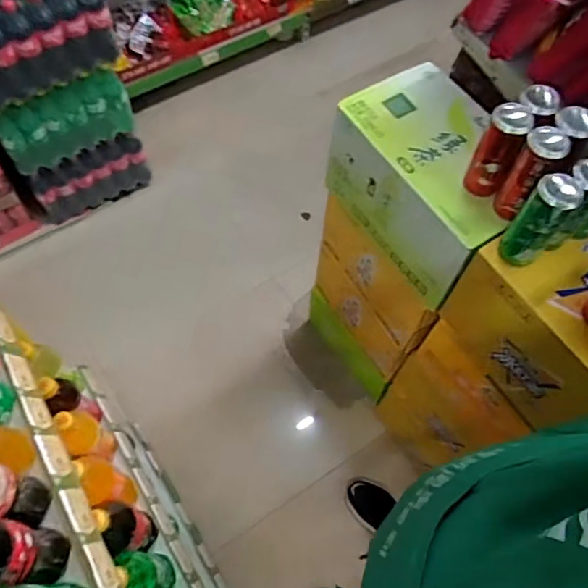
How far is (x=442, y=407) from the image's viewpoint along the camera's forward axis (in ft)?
3.994

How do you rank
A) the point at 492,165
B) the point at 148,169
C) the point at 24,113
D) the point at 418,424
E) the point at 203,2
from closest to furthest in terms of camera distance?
1. the point at 492,165
2. the point at 418,424
3. the point at 24,113
4. the point at 148,169
5. the point at 203,2

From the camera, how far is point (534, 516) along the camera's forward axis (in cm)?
37.0

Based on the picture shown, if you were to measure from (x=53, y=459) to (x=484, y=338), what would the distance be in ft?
2.221

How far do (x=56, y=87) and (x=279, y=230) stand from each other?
2.979 ft

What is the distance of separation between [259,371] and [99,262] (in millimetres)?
734

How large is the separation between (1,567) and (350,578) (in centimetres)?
114.5

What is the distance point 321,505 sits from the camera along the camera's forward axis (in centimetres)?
152.4

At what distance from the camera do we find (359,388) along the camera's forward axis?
63.96 inches

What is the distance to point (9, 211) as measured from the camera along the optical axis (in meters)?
1.869

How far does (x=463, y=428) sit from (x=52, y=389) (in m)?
0.822

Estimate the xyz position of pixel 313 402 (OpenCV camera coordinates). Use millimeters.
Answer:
(63, 340, 1728)

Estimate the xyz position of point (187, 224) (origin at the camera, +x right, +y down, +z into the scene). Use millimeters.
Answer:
(-416, -271, 2160)

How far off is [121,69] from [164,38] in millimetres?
411

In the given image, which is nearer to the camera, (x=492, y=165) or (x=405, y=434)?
(x=492, y=165)

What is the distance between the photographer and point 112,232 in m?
2.035

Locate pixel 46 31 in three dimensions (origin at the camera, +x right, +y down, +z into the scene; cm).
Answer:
(-68.0, -72.2, 151.4)

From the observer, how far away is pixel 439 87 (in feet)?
3.299

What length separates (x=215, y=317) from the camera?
6.782 ft

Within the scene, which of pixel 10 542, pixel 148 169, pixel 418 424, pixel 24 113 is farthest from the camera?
pixel 148 169

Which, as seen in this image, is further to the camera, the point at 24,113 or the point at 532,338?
the point at 24,113

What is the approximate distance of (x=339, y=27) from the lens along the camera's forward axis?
91.17 inches

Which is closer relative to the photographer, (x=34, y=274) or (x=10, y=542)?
(x=10, y=542)
